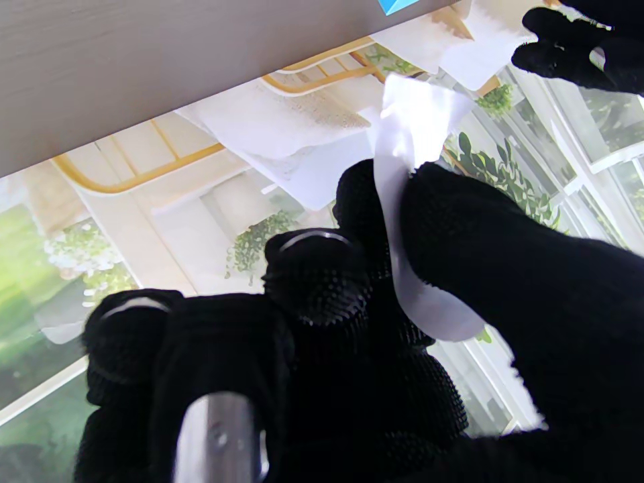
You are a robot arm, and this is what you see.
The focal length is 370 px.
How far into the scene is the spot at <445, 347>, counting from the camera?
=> Approx. 52.2 cm.
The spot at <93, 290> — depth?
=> Approx. 38.3 cm.
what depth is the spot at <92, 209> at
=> Approx. 40.0 cm.
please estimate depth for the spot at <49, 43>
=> Approx. 23.5 cm.
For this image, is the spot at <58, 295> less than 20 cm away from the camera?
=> No.
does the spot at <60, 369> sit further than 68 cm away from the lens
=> No.
